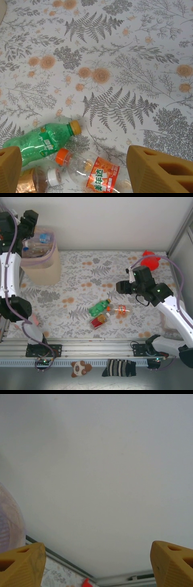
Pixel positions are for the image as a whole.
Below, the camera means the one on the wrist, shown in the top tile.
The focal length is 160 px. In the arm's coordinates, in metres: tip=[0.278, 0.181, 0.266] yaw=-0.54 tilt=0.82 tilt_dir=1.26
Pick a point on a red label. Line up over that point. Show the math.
Red label: pixel (102, 176)
Where the gripper would land: (103, 152)
Gap right in the picture ≈ -0.001 m
Gap up in the picture ≈ -0.038 m
Picture right, in the arm's axes = (cos(yaw), sin(yaw)) = (cos(-0.54), sin(-0.54)) = (0.858, -0.514)
Picture up, in the arm's axes = (-sin(yaw), cos(yaw)) = (0.514, 0.858)
Move = gap right · picture right + gap up · picture up = -0.001 · (0.858, -0.514) + (-0.038) · (0.514, 0.858) = (-0.020, -0.032) m
Goal = tip + move = (0.278, 0.181) + (-0.020, -0.032) = (0.258, 0.149) m
Distance to move = √((-0.020)² + (-0.032)²) = 0.038 m
Lined up before moving (within 0.02 m)? 0.038 ≥ 0.02, so no
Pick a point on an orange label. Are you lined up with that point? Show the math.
Orange label: pixel (95, 172)
Where the gripper would land: (103, 152)
Gap right in the picture ≈ -0.012 m
Gap up in the picture ≈ -0.032 m
Picture right, in the arm's axes = (cos(yaw), sin(yaw)) = (cos(-0.54), sin(-0.54)) = (0.858, -0.514)
Picture up, in the arm's axes = (-sin(yaw), cos(yaw)) = (0.514, 0.858)
Move = gap right · picture right + gap up · picture up = -0.012 · (0.858, -0.514) + (-0.032) · (0.514, 0.858) = (-0.027, -0.021) m
Goal = tip + move = (0.278, 0.181) + (-0.027, -0.021) = (0.251, 0.160) m
Distance to move = √((-0.027)² + (-0.021)²) = 0.034 m
Lined up (within 0.02 m)? 0.034 ≥ 0.02, so no
